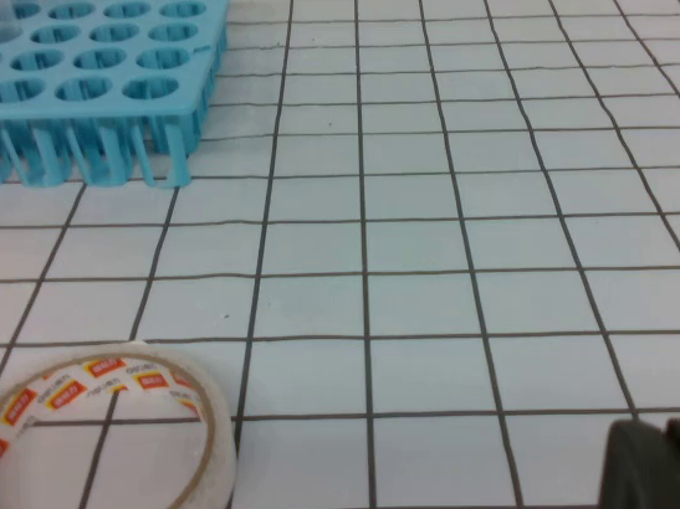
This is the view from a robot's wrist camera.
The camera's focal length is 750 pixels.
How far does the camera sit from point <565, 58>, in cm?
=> 48.5
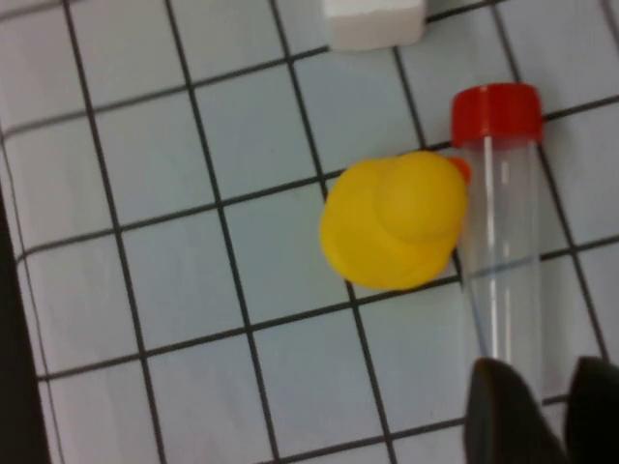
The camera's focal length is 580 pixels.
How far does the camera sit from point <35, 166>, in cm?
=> 23.5
